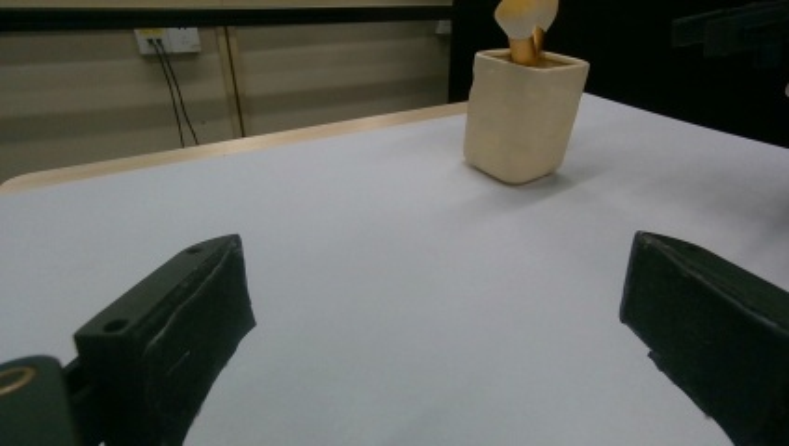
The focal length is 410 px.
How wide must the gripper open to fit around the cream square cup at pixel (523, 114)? Close to 9 centimeters.
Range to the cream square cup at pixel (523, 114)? It's 34 centimeters away.
